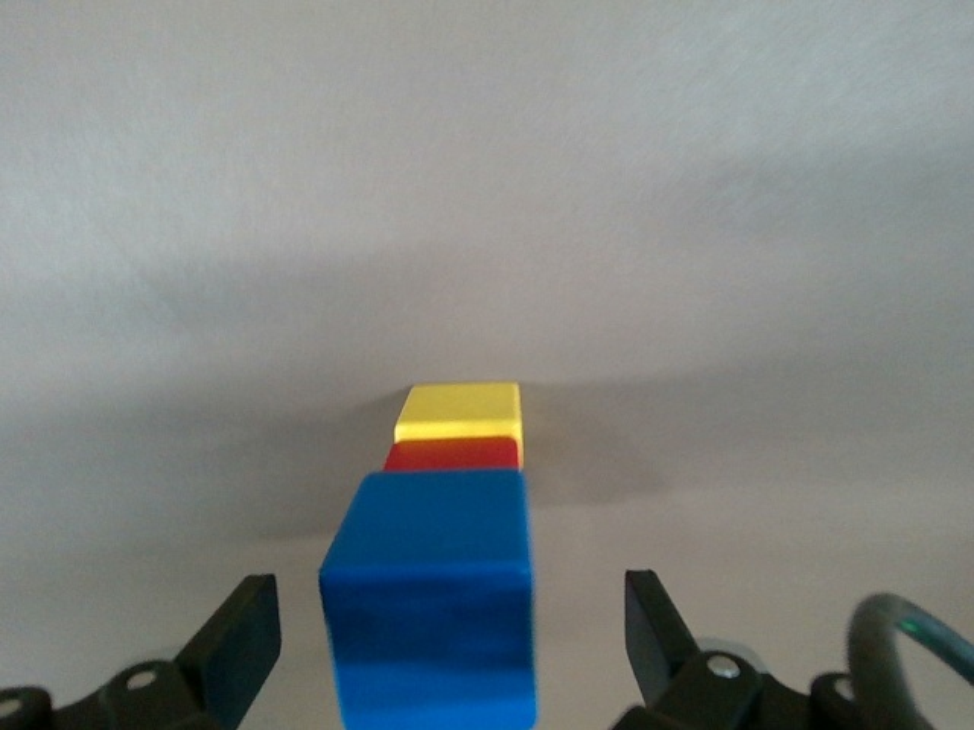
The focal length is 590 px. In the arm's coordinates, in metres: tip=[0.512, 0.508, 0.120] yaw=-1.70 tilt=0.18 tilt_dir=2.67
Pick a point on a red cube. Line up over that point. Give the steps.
Red cube: pixel (452, 452)
Spot straight below the gripper: (451, 581)
Error right in the image ≈ -0.006 m
Error up in the image ≈ 0.012 m
Image right, in the arm's axes = (cos(yaw), sin(yaw)) = (cos(-1.70), sin(-1.70)) = (-0.129, -0.992)
Image up, in the arm's axes = (-sin(yaw), cos(yaw)) = (0.992, -0.129)
Move = error right × image right + error up × image up = -0.006 × (-0.129, -0.992) + 0.012 × (0.992, -0.129) = (0.013, 0.004) m
Target = tip + move = (0.512, 0.508) + (0.013, 0.004) = (0.525, 0.512) m
Distance to move = √(0.013² + 0.004²) = 0.014 m
Already lined up (within 0.02 m)? 0.014 < 0.02, so yes
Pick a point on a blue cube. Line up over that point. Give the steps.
Blue cube: pixel (432, 607)
Spot straight below the gripper: (451, 581)
Error right in the image ≈ -0.001 m
Error up in the image ≈ 0.012 m (measured in the arm's xy plane; from this camera angle, the point appears below the landing spot)
Image right, in the arm's axes = (cos(yaw), sin(yaw)) = (cos(-1.70), sin(-1.70)) = (-0.129, -0.992)
Image up, in the arm's axes = (-sin(yaw), cos(yaw)) = (0.992, -0.129)
Move = error right × image right + error up × image up = -0.001 × (-0.129, -0.992) + 0.012 × (0.992, -0.129) = (0.012, -0.001) m
Target = tip + move = (0.512, 0.508) + (0.012, -0.001) = (0.524, 0.507) m
Distance to move = √(0.012² + (-0.001)²) = 0.012 m
Already lined up (within 0.02 m)? 0.012 < 0.02, so yes
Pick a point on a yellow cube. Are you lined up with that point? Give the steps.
Yellow cube: pixel (458, 408)
Spot straight below the gripper: (451, 581)
Error right in the image ≈ -0.006 m
Error up in the image ≈ 0.018 m
Image right, in the arm's axes = (cos(yaw), sin(yaw)) = (cos(-1.70), sin(-1.70)) = (-0.129, -0.992)
Image up, in the arm's axes = (-sin(yaw), cos(yaw)) = (0.992, -0.129)
Move = error right × image right + error up × image up = -0.006 × (-0.129, -0.992) + 0.018 × (0.992, -0.129) = (0.019, 0.004) m
Target = tip + move = (0.512, 0.508) + (0.019, 0.004) = (0.531, 0.512) m
Distance to move = √(0.019² + 0.004²) = 0.019 m
Lined up (within 0.02 m)? 0.019 < 0.02, so yes
